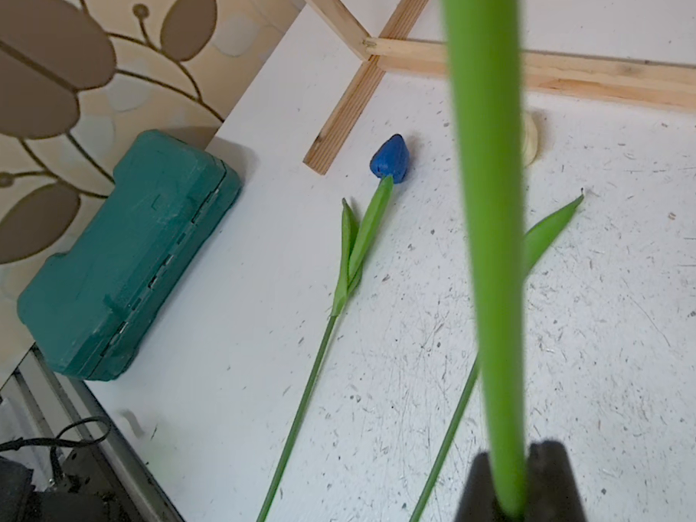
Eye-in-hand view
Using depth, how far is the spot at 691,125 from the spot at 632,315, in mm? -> I'd say 143 mm.
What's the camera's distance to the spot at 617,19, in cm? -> It's 39.7 cm away.
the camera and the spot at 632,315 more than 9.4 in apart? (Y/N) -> Y
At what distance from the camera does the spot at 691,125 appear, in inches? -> I'd estimate 12.6 in.
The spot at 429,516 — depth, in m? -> Approximately 0.364 m.
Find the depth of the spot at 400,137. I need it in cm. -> That's 49.1 cm.
